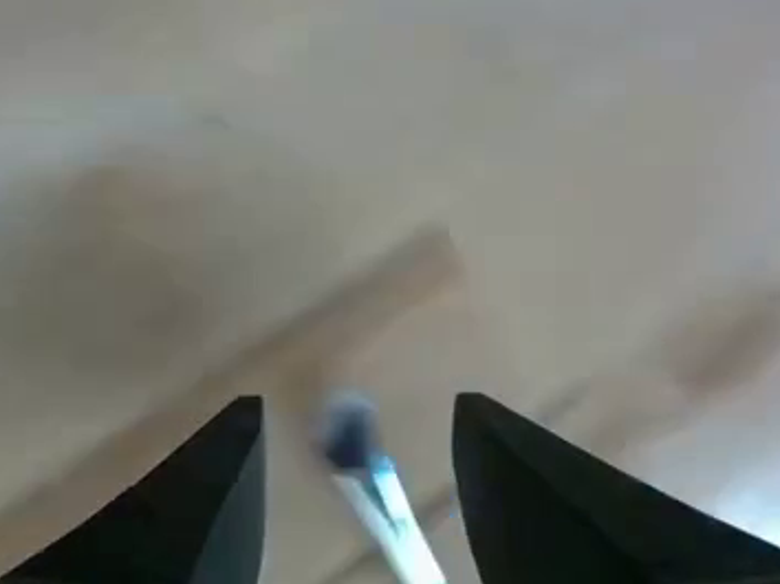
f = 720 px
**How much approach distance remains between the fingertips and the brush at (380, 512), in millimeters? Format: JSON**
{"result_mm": 15}

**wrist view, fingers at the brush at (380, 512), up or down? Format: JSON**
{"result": "down"}

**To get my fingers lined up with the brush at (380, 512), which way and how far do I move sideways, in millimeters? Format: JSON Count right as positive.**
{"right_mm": 4}

